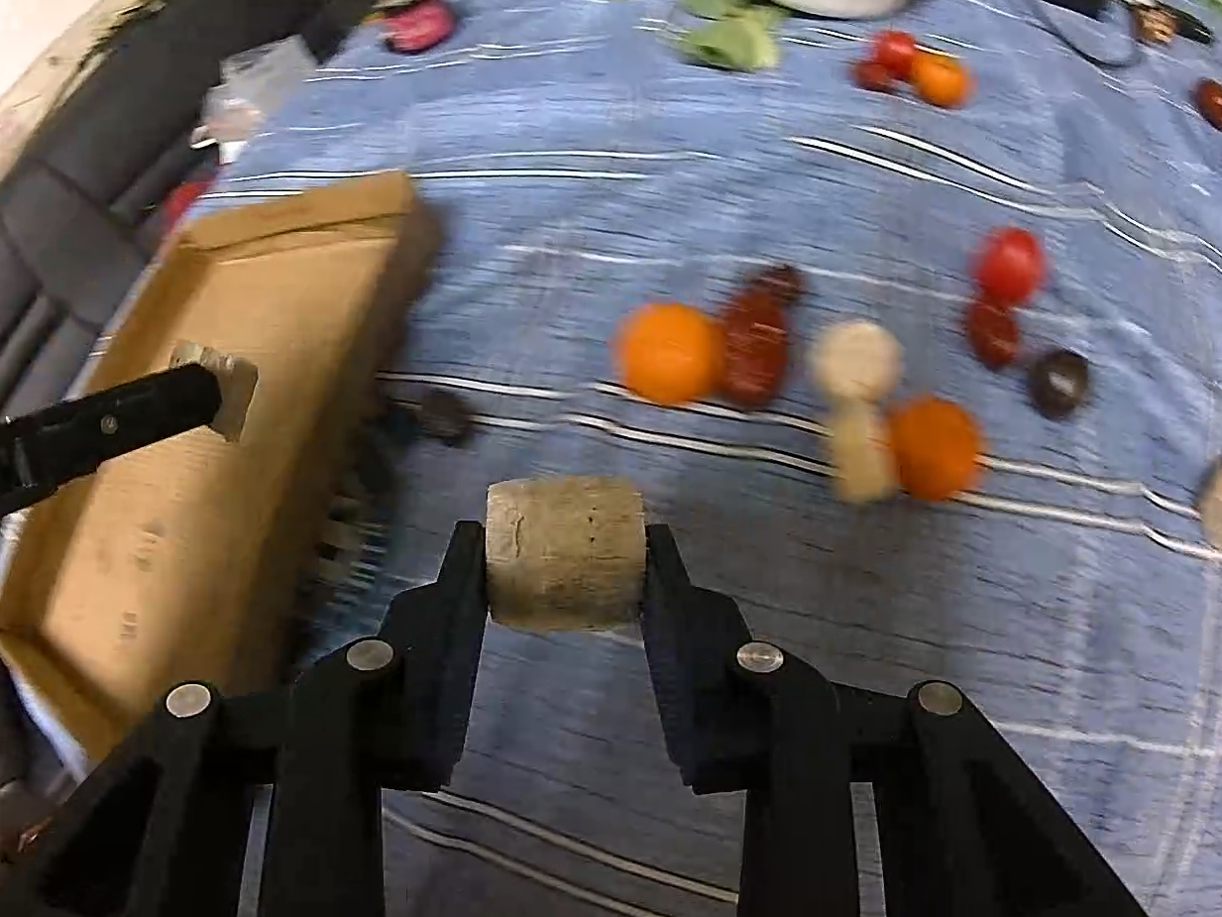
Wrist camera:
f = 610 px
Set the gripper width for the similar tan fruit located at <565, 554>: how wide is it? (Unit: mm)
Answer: I'd estimate 30 millimetres.
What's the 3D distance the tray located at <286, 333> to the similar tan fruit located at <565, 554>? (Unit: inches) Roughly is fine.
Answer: Close to 10 inches.
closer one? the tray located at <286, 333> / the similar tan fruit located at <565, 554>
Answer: The similar tan fruit, by the look of it.
